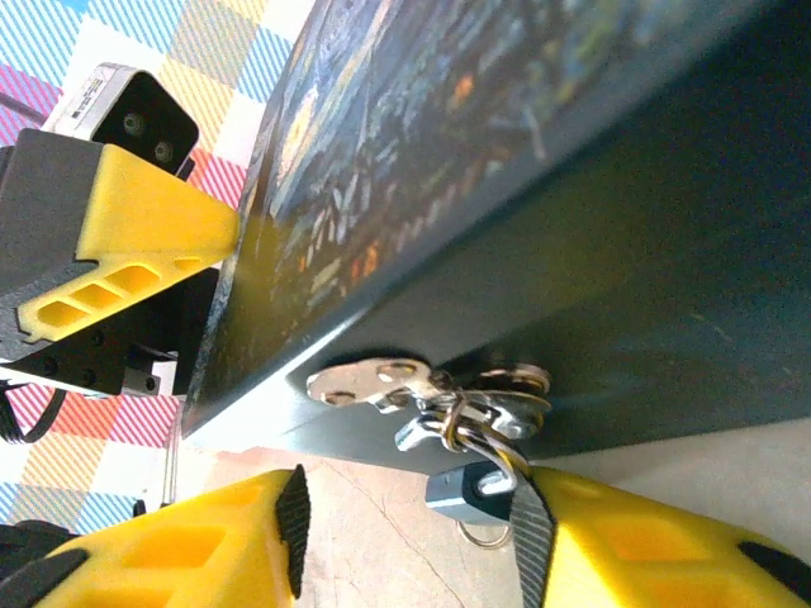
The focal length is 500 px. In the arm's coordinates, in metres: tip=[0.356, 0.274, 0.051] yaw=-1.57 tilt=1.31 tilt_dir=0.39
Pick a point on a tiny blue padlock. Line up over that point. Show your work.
Tiny blue padlock: at (472, 488)
Where the gripper would land: (487, 509)
Error right in the image ≈ -0.004 m
Error up in the image ≈ 0.006 m
Image right, in the arm's axes = (cos(yaw), sin(yaw)) = (cos(-1.57), sin(-1.57)) = (0.001, -1.000)
Image up, in the arm's axes = (-sin(yaw), cos(yaw)) = (1.000, 0.001)
Move = error right × image right + error up × image up = -0.004 × (0.001, -1.000) + 0.006 × (1.000, 0.001) = (0.006, 0.004) m
New position = tip + move = (0.356, 0.274) + (0.006, 0.004) = (0.362, 0.278) m
Distance to move = √(0.006² + 0.004²) = 0.007 m
Already lined up (within 0.02 m)? 0.007 < 0.02, so yes
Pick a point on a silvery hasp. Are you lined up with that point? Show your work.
Silvery hasp: at (380, 378)
Where the gripper would land: (487, 509)
Error right in the image ≈ 0.027 m, ignoring height (the point only appears left of the landing spot because of the viewpoint)
Error up in the image ≈ 0.005 m
Image right, in the arm's axes = (cos(yaw), sin(yaw)) = (cos(-1.57), sin(-1.57)) = (0.001, -1.000)
Image up, in the arm's axes = (-sin(yaw), cos(yaw)) = (1.000, 0.001)
Move = error right × image right + error up × image up = 0.027 × (0.001, -1.000) + 0.005 × (1.000, 0.001) = (0.005, -0.027) m
New position = tip + move = (0.356, 0.274) + (0.005, -0.027) = (0.361, 0.247) m
Distance to move = √(0.005² + (-0.027)²) = 0.027 m
Lined up (within 0.02 m)? 0.027 ≥ 0.02, so no
